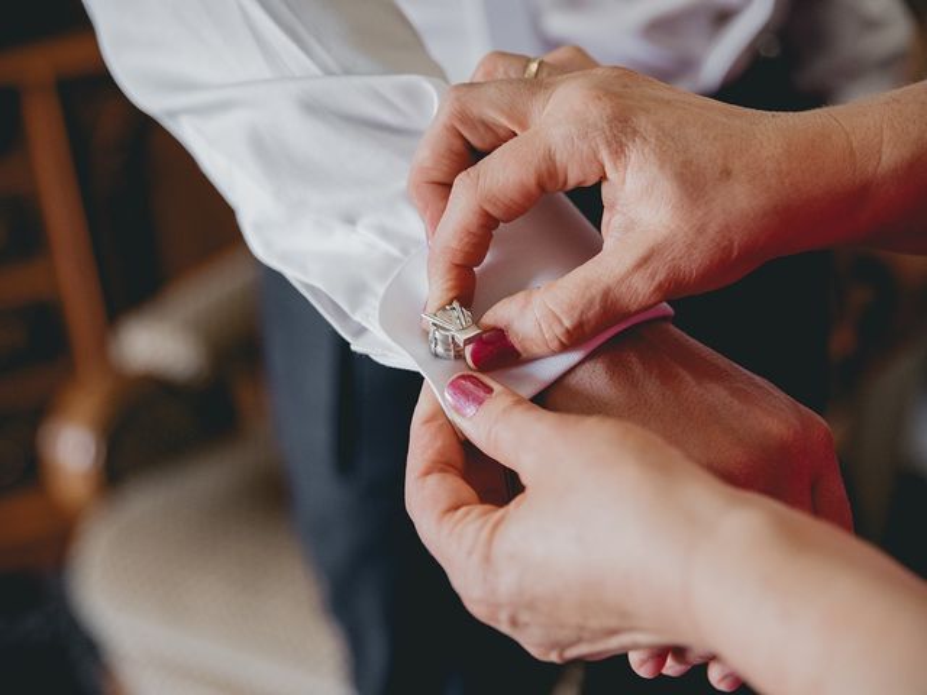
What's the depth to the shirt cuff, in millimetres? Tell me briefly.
About 524 millimeters.

